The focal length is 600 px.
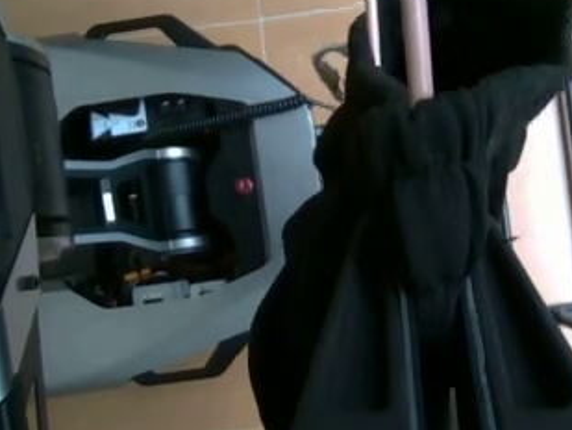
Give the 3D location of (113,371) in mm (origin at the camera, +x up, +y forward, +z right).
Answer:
(-240, 947, -256)

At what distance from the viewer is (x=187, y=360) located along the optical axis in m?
0.982

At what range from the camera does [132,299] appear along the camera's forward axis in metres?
1.032

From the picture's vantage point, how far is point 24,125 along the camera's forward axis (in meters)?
0.482

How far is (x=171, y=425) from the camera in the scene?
1.184 meters

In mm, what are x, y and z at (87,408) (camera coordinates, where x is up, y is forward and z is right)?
(-374, 1198, -373)

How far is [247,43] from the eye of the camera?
1234 millimetres

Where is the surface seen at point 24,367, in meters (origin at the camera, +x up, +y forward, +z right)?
(-0.095, 0.391, -0.158)

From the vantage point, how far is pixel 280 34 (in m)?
1.226

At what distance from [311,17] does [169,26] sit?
32.1cm

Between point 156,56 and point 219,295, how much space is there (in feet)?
1.276

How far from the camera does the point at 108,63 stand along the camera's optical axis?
99.1 cm

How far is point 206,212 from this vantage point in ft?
3.340

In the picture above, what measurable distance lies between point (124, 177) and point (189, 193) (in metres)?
0.102

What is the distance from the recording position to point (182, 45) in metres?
1.014

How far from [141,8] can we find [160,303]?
0.637m

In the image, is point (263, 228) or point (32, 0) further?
point (32, 0)

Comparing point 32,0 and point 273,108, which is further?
point 32,0

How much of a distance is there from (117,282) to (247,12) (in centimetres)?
58.5
